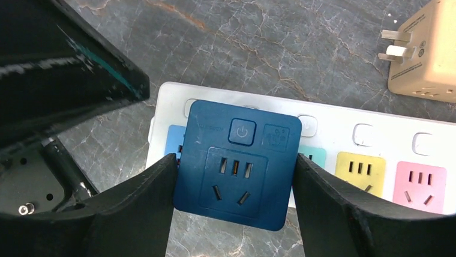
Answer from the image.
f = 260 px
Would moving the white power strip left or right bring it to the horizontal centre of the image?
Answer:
left
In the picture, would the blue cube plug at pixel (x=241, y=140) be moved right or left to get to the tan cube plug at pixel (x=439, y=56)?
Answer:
right
